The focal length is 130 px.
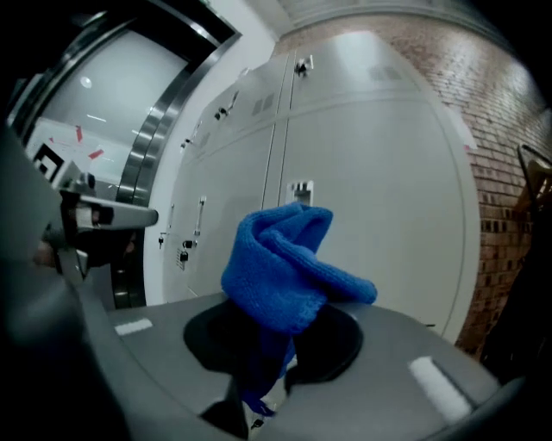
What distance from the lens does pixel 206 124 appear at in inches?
18.74

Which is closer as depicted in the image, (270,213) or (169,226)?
(270,213)

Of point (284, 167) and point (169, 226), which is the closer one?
point (284, 167)

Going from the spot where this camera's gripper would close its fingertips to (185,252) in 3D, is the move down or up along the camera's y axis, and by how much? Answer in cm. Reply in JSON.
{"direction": "down", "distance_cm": 3.5}

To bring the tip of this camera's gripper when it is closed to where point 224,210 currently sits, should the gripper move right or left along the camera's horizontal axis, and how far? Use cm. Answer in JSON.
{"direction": "left", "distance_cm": 10.8}

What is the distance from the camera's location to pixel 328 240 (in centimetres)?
15.8

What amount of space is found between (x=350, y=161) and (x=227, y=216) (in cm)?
24.7

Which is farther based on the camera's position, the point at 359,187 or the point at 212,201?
the point at 212,201

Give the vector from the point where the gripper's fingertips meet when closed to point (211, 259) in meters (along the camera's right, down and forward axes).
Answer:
(-0.144, 0.038, 0.173)

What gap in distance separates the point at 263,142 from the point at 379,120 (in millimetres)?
214

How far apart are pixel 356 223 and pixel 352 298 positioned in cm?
10.6

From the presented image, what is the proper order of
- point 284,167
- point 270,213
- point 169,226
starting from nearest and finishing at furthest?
1. point 270,213
2. point 284,167
3. point 169,226

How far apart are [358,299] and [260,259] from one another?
60mm

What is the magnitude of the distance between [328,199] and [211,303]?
0.545ft

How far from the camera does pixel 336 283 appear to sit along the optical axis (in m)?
0.060

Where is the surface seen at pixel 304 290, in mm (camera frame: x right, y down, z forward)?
(14, 36, 62)

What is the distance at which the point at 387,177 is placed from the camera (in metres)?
0.128

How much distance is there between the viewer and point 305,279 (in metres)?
0.063

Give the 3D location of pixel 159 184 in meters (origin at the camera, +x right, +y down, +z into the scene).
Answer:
(-0.578, -0.177, 0.503)

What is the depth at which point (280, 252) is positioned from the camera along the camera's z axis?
6.6cm

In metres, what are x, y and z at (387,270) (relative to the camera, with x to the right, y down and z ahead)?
(0.126, 0.057, 0.116)

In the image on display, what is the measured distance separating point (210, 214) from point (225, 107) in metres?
0.454

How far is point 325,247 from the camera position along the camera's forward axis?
0.159 metres

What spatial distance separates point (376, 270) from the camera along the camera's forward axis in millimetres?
123

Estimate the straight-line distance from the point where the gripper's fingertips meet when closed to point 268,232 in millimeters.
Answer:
55

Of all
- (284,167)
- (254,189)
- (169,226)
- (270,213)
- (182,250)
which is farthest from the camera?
(169,226)

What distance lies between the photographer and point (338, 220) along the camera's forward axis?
0.155m
